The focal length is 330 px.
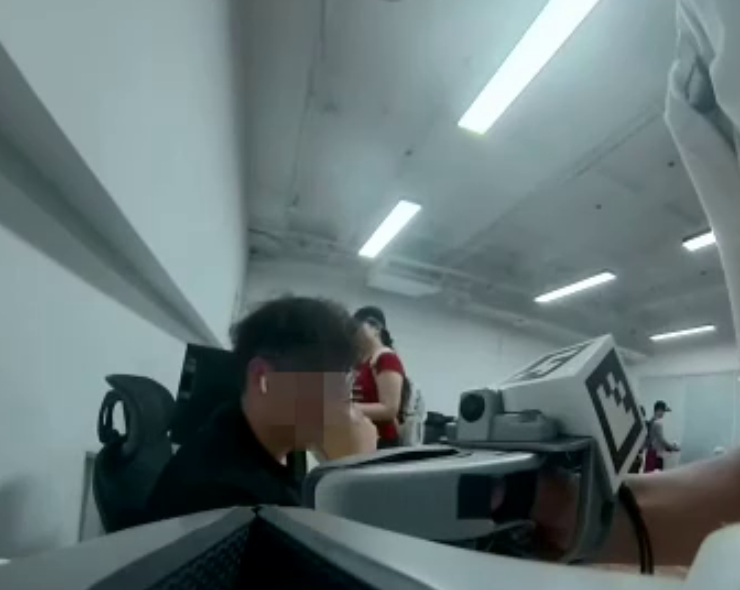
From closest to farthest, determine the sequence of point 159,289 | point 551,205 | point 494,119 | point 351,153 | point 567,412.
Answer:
1. point 567,412
2. point 159,289
3. point 494,119
4. point 351,153
5. point 551,205

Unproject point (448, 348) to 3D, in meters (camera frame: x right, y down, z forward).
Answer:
(1.316, 0.875, 5.687)

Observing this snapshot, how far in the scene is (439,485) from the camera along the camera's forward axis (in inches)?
4.82

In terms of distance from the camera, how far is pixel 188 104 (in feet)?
3.592

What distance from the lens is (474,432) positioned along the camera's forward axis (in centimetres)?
19.3

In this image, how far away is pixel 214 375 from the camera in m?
1.305

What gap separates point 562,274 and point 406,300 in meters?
2.677

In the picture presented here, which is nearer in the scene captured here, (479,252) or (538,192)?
(538,192)

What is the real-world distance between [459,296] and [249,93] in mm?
4379

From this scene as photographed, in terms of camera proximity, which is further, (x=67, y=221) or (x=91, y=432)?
(x=91, y=432)

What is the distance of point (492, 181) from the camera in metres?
3.732

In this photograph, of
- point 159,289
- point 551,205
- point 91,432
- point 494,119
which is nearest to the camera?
point 91,432

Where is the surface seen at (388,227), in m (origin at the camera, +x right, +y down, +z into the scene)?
(0.223, -0.758, 3.885)

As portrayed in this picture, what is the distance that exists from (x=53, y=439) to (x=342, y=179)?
3.660 m

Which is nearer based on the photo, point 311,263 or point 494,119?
point 494,119

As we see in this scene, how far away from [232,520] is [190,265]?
1687 millimetres

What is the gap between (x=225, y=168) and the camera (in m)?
2.117

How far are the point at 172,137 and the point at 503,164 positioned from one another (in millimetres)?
3292

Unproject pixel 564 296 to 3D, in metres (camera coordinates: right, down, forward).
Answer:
(3.453, -0.038, 5.915)

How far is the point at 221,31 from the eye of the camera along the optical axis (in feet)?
4.455

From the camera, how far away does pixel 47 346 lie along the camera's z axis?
0.582m

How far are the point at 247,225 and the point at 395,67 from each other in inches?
112.05

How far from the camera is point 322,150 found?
3.331m
